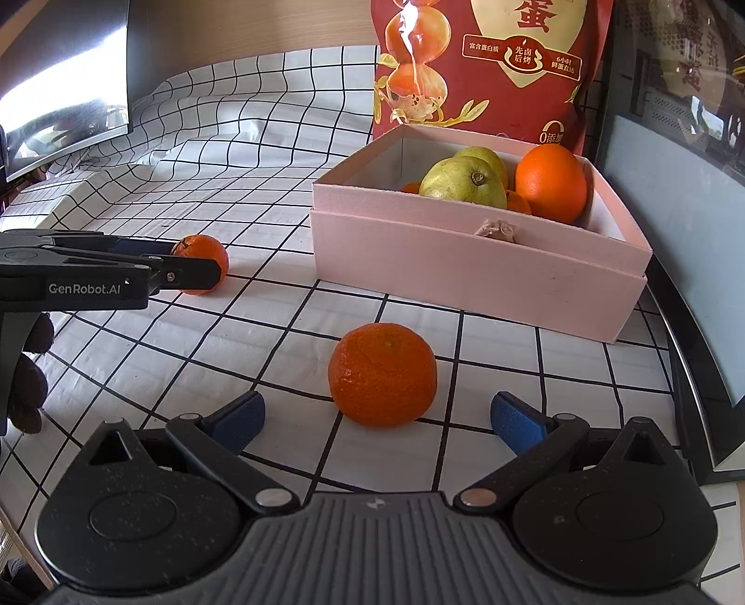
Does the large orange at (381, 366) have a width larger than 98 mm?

No.

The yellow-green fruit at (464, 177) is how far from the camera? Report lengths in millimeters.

188 mm.

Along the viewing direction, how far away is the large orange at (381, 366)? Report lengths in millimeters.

131 mm.

